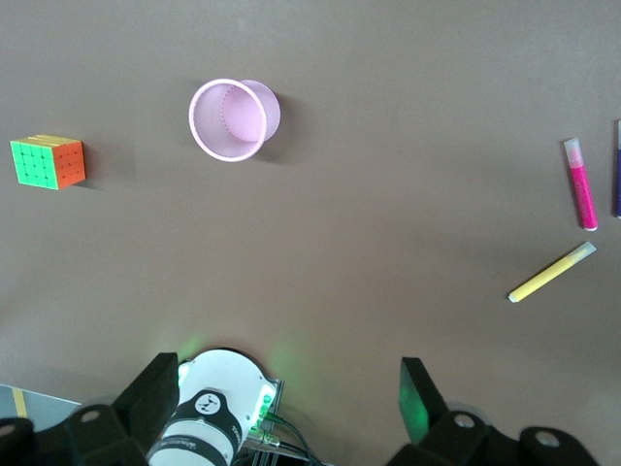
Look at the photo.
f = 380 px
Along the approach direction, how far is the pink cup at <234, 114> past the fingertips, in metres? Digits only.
0.357
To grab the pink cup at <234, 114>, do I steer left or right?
left
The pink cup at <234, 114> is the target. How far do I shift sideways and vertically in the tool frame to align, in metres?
left by 0.096 / up by 0.197
